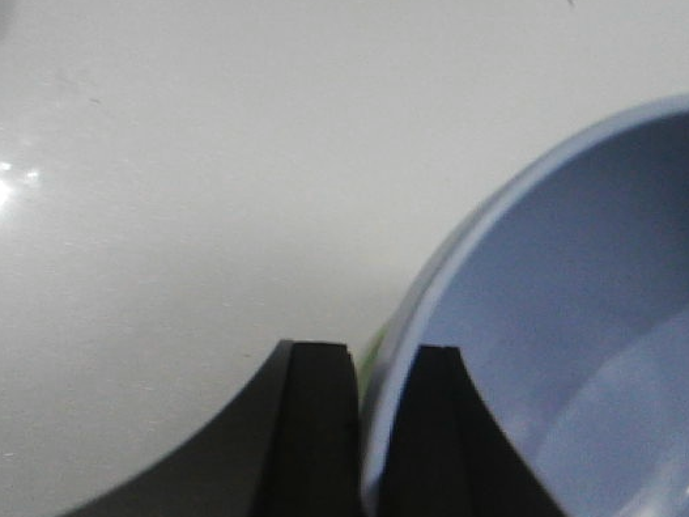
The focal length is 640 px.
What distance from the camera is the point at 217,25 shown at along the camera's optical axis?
1.033 feet

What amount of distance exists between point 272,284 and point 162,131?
0.088 meters

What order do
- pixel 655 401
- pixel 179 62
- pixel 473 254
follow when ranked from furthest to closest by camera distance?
pixel 179 62, pixel 655 401, pixel 473 254

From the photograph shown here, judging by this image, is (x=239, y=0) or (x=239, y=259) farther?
(x=239, y=0)

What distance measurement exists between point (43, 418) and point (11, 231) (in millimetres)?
81

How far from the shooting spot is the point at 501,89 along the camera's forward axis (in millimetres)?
319

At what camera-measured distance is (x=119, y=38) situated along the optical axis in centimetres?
30.9

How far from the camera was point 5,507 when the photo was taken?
25.7 cm

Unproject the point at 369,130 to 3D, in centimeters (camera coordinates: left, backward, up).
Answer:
(-1.2, -30.8, 6.2)

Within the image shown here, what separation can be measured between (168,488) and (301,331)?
21.0 cm

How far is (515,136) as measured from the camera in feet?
1.028

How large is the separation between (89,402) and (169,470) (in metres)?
0.212

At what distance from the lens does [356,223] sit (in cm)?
29.7

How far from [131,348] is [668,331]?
8.20 inches

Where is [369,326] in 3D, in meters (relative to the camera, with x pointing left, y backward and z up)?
(-0.011, -0.286, -0.030)

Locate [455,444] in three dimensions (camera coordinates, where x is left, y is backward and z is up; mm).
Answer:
(-15, -87, -25)

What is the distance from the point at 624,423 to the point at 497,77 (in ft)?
0.691

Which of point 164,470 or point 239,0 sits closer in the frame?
point 164,470

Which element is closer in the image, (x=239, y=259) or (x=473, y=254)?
(x=473, y=254)

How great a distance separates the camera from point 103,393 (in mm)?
271

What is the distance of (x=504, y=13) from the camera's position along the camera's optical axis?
33.0 centimetres

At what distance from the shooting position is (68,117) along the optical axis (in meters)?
0.298

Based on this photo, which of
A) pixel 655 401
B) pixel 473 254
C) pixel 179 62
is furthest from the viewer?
pixel 179 62
